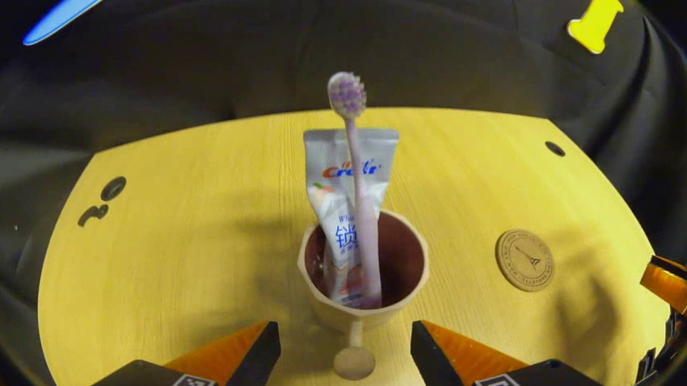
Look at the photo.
[request] Looking at this photo, what's the depth of the worktop at pixel (170, 255) (meters)? Return JSON.
[reply] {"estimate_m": 0.229}
[request] I'm wondering how far the coaster at pixel (524, 260) is from the worktop at pixel (170, 255). I need it in meters. Return JSON.
[reply] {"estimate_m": 0.405}
[request] Compare the depth of the coaster at pixel (524, 260) and the toothpaste at pixel (347, 199). Which is farther? Return JSON.
[reply] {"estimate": "coaster"}
[request] For the spot at pixel (174, 244) and the spot at pixel (317, 249), which is farther from the camera? Return JSON.
[reply] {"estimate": "spot at pixel (174, 244)"}
[request] Quick one: the spot at pixel (333, 50) nearer the lens than the spot at pixel (257, 377)? Return JSON.
[reply] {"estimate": false}
[request] Between the spot at pixel (238, 69) and the spot at pixel (295, 346), what's closest to the camera? Return JSON.
[reply] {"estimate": "spot at pixel (295, 346)"}
[request] Estimate the distance that separates the toothpaste at pixel (347, 199) and the spot at pixel (333, 50). I need it in meters. Return JSON.
[reply] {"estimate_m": 0.280}
